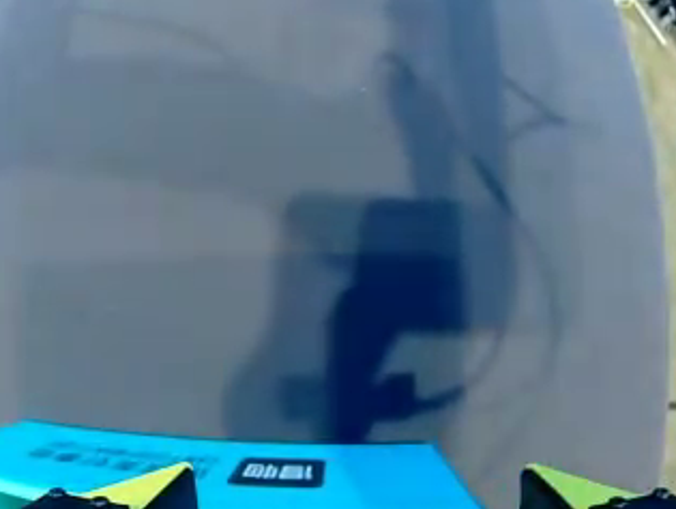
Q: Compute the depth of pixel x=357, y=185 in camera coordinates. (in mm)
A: 353 mm.
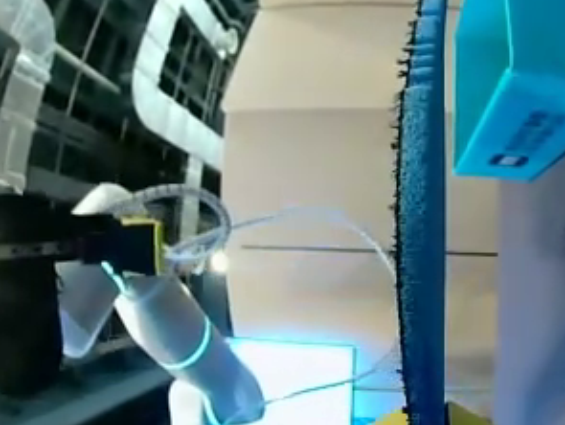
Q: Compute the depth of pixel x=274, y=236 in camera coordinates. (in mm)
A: 2007 mm.
